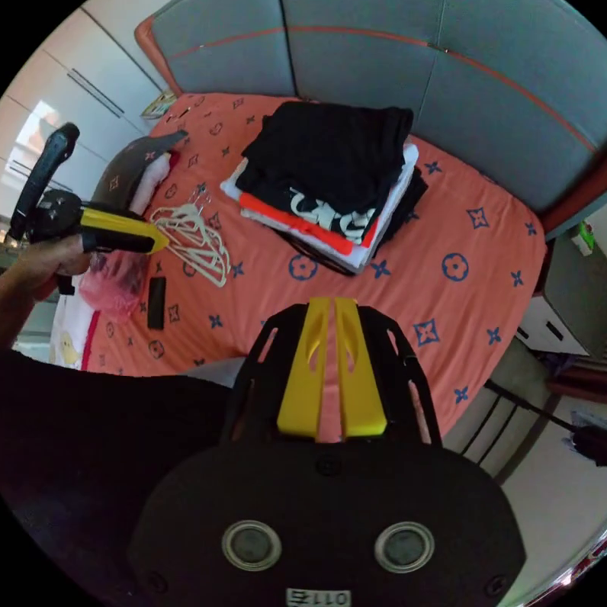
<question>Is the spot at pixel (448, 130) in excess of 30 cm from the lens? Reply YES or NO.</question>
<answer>YES</answer>
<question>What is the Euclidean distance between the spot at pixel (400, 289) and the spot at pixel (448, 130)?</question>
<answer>roughly 50.4 cm</answer>
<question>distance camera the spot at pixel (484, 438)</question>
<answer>roughly 82.0 cm</answer>
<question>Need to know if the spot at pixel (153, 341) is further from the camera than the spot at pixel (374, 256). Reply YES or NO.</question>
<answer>YES</answer>
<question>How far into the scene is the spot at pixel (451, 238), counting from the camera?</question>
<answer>roughly 45.9 cm</answer>
